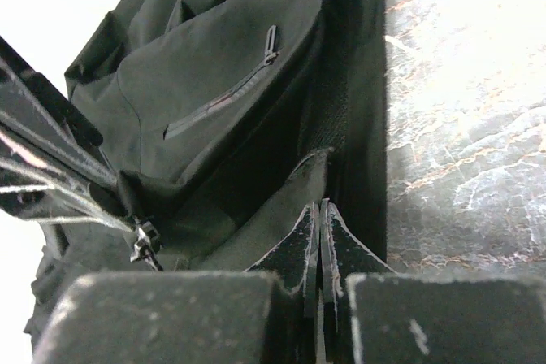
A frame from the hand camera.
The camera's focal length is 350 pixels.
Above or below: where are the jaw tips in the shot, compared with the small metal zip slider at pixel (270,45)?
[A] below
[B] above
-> A
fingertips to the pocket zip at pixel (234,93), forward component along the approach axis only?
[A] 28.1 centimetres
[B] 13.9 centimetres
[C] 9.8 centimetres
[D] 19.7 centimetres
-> B
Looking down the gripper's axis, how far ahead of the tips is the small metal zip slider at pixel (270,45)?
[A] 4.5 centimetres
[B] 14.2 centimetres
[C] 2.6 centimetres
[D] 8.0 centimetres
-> B
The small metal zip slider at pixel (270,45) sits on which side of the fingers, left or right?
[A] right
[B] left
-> B
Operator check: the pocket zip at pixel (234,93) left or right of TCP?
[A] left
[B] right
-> A
